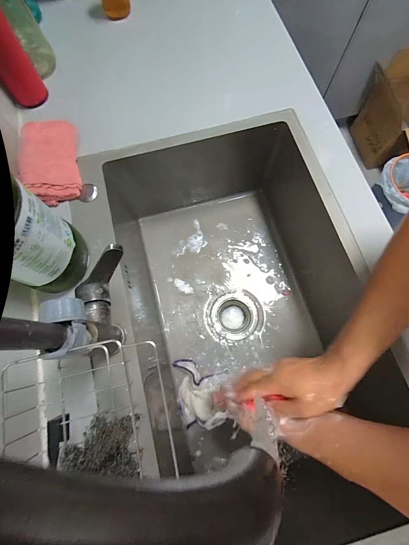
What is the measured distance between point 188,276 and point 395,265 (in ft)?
1.369

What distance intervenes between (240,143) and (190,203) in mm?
196

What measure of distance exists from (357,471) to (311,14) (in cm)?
134.8

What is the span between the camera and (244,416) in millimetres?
379

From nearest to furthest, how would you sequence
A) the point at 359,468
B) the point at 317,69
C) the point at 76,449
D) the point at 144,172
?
the point at 76,449 → the point at 359,468 → the point at 144,172 → the point at 317,69

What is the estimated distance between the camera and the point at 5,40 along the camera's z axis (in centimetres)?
41.0

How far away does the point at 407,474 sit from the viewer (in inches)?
9.74

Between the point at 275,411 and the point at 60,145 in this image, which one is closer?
the point at 275,411

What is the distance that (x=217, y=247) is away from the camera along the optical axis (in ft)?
2.095

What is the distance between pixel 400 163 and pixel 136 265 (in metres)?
1.209

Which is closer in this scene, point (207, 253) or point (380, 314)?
point (380, 314)

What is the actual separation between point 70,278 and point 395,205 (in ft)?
3.980

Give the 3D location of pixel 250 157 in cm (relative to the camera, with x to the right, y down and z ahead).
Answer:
(10.3, -25.8, 56.3)

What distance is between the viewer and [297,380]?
0.336 meters

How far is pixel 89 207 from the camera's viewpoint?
1.457 feet

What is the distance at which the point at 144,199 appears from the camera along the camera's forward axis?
1.952 feet

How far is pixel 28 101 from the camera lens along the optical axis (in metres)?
0.489

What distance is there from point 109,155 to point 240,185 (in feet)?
1.065

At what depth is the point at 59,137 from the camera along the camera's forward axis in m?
0.448

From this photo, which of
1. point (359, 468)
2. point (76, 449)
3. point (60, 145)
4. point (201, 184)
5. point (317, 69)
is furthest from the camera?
point (317, 69)

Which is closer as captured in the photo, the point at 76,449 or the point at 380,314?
the point at 76,449

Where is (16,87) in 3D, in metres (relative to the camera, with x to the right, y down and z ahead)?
(-0.348, -0.341, 0.465)

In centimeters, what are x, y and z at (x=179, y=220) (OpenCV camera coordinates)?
(-6.4, -13.6, 65.4)
